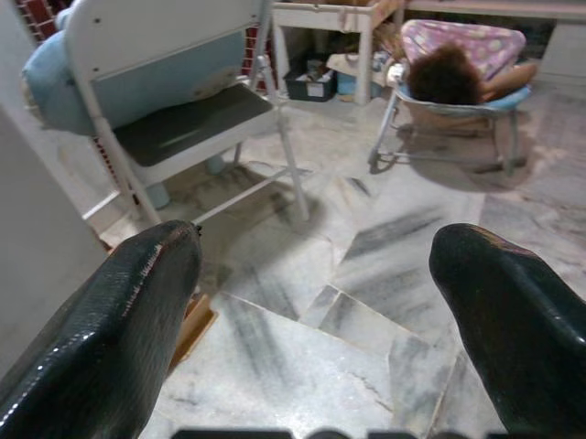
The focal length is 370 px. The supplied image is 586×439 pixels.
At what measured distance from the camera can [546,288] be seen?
6.5cm

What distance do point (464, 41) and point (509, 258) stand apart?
138.4 cm

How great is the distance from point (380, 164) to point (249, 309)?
720 millimetres

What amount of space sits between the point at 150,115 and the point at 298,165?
2.002 ft

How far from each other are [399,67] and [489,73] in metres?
0.291

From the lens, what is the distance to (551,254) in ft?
3.271

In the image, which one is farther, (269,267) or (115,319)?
(269,267)

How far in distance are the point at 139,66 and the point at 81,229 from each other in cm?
33.1

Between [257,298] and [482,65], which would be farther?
[482,65]

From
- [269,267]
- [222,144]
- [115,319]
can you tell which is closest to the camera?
[115,319]

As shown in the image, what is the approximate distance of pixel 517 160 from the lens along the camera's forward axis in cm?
129.5

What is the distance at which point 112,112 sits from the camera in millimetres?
805

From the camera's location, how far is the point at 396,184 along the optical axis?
1.264m

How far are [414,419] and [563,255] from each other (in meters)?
0.615

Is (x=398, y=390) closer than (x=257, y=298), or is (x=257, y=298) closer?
(x=398, y=390)

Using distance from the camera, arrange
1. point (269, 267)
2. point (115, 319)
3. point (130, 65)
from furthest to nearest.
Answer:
point (269, 267)
point (130, 65)
point (115, 319)

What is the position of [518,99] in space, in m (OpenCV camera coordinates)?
(0.603, -0.326, 1.006)

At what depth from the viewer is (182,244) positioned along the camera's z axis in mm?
84

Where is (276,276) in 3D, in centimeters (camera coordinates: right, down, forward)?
(-5.4, 16.0, 103.4)

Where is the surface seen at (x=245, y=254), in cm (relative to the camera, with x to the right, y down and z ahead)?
(-15.0, 10.6, 110.3)

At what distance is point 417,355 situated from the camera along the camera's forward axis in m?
0.843

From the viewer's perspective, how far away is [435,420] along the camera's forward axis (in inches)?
29.44

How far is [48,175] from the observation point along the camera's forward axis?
24.33 inches
